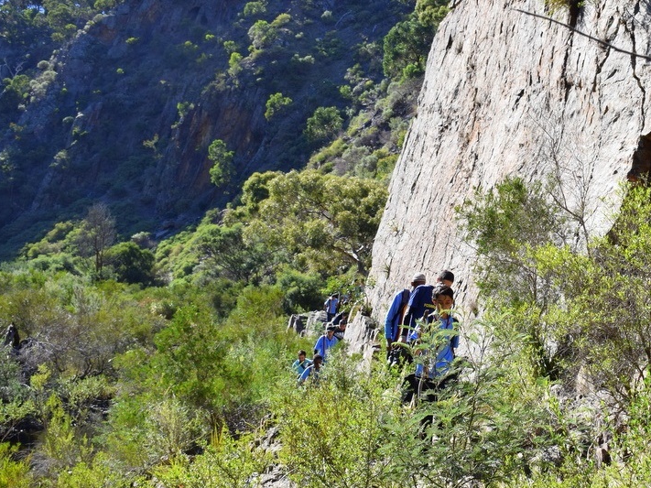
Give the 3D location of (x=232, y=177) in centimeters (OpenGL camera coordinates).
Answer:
(-862, 617, -5244)

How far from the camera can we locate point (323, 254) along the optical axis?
64.9 ft

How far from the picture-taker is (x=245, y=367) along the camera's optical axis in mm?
9546

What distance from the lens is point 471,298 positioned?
24.8 feet

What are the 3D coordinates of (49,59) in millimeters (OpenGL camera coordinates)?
(-36142, 24138, -74760)

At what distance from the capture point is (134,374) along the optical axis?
396 inches

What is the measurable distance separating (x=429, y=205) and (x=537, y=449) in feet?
26.5

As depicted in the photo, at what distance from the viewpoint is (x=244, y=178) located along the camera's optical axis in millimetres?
51487

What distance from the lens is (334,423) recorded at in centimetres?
389

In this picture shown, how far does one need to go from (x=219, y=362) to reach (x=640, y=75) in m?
6.78

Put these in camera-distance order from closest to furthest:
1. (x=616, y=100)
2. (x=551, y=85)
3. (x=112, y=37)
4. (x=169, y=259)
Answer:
(x=616, y=100)
(x=551, y=85)
(x=169, y=259)
(x=112, y=37)

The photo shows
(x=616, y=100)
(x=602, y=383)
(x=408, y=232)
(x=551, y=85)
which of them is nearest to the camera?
(x=602, y=383)

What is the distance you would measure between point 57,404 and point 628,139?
34.3 ft

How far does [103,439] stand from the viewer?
924 cm

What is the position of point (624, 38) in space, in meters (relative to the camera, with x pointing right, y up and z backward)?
(3.48, 2.38, -6.55)

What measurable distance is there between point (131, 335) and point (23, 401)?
5.49m

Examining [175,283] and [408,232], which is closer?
[408,232]

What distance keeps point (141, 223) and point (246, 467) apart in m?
52.6

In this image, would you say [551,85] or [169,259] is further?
[169,259]

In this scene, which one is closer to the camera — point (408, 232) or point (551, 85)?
point (551, 85)

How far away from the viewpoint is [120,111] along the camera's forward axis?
66.3m

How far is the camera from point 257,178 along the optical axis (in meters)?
28.0

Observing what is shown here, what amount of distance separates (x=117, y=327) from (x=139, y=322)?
1.62m
